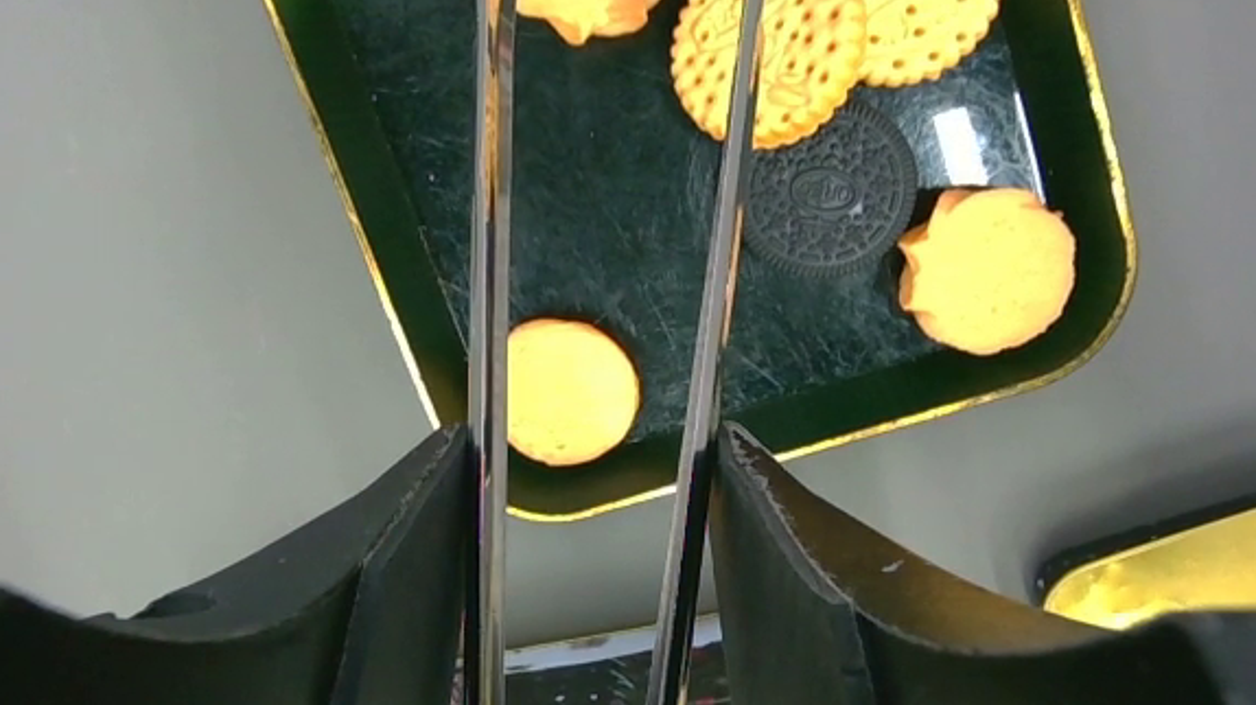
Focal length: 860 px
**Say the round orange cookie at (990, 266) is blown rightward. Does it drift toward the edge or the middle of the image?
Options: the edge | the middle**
the edge

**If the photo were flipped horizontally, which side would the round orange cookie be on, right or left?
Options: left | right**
left

